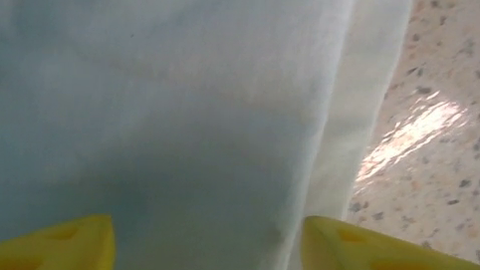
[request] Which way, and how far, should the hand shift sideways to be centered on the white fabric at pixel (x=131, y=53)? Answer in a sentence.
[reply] The left/right displacement of the white fabric at pixel (x=131, y=53) relative to the tool tip is 2.1 centimeters to the left.
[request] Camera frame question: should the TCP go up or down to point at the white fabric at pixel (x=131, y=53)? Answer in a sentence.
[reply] For pointing at the white fabric at pixel (x=131, y=53), the required shift in the wrist image is up.
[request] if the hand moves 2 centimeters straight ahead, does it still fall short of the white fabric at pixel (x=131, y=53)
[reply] Yes
